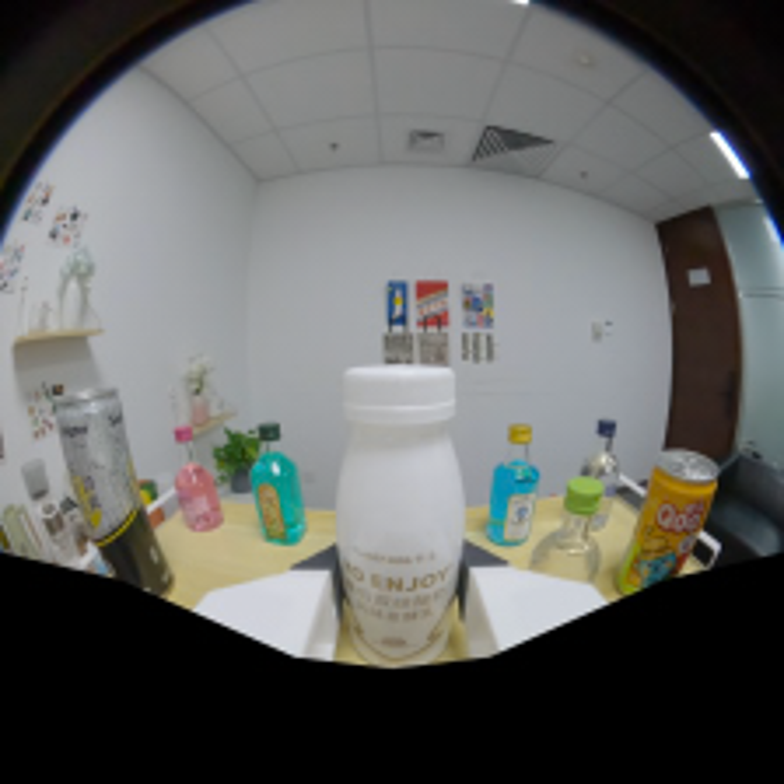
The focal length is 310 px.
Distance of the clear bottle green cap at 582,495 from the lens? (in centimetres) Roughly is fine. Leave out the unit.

11

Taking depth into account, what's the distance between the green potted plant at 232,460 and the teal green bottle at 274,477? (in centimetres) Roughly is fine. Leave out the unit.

122

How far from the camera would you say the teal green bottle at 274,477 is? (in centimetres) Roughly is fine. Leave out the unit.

21

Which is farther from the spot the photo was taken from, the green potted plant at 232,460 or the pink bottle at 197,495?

green potted plant

